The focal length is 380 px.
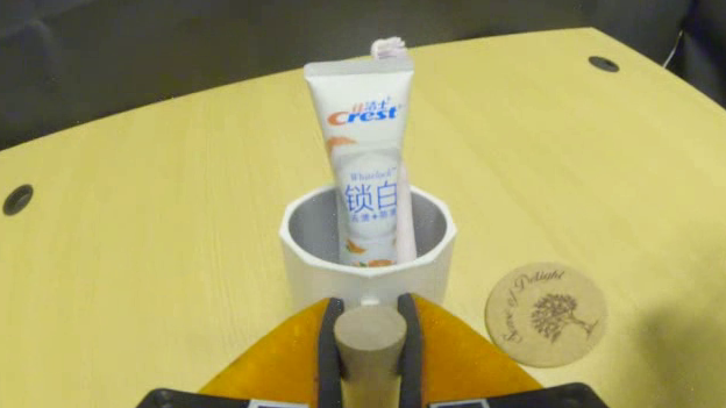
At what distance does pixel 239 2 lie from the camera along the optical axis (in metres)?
0.435

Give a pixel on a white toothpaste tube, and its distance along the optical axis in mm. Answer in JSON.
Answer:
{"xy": [365, 150], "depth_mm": 141}

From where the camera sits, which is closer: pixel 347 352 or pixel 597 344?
pixel 347 352

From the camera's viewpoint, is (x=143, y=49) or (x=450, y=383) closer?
(x=450, y=383)

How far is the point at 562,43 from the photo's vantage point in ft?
1.957

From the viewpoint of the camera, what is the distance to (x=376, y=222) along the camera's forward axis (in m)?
0.158

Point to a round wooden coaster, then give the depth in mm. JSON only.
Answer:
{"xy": [546, 314], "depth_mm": 276}

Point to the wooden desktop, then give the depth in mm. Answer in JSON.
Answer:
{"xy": [139, 269], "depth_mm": 314}

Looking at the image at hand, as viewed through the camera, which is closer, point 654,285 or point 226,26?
point 654,285

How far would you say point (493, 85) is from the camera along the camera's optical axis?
1.623 ft

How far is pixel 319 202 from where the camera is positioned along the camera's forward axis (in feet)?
0.633

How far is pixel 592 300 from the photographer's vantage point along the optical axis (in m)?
0.277

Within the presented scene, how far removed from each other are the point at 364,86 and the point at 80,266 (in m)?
0.372

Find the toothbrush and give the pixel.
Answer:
(390, 50)

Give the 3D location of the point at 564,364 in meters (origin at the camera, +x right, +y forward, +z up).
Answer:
(0.158, 0.243, -0.154)

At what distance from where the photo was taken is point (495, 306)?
0.935 feet

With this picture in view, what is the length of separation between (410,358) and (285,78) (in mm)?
523

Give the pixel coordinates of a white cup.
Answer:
[313, 263]

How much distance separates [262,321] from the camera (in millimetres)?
286

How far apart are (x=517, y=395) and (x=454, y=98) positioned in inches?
18.20

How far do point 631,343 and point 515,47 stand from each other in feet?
1.898

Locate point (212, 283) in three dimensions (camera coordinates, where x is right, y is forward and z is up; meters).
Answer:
(-0.133, 0.309, -0.084)
